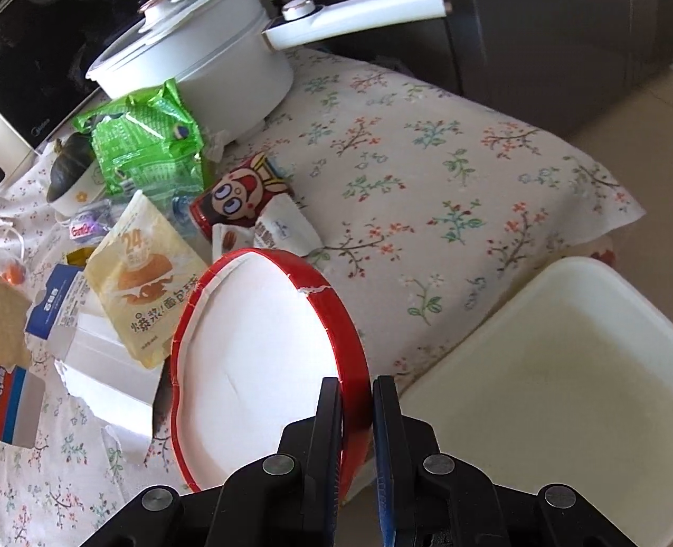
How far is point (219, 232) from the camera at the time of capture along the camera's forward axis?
0.307m

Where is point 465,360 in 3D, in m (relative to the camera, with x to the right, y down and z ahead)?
(0.097, 0.066, 0.250)

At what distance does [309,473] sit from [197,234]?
0.304 meters

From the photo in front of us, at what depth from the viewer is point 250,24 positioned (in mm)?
332

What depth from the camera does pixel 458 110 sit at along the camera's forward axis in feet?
1.097

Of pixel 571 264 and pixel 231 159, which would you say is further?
pixel 231 159

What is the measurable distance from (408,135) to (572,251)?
7.79 inches

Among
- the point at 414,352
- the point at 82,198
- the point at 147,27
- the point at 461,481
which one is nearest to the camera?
the point at 461,481

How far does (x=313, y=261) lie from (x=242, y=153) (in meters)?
0.218

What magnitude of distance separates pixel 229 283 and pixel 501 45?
0.489 meters

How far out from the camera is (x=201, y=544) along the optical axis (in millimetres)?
58

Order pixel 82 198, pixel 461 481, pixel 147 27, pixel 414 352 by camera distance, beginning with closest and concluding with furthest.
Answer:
1. pixel 461 481
2. pixel 414 352
3. pixel 147 27
4. pixel 82 198

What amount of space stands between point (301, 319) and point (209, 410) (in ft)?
0.278

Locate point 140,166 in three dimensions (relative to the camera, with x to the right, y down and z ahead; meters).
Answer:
(-0.240, -0.131, 0.373)

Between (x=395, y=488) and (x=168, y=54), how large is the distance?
408 millimetres

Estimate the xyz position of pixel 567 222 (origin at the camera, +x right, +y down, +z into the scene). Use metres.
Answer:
(0.191, -0.044, 0.248)

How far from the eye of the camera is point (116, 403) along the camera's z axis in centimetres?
25.8

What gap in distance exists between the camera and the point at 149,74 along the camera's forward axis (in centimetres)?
30.9

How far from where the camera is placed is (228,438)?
16.1 centimetres

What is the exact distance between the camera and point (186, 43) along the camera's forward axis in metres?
0.292

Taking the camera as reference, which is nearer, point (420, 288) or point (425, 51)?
point (420, 288)

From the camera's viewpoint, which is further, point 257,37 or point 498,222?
point 257,37

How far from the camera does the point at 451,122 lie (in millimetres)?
329
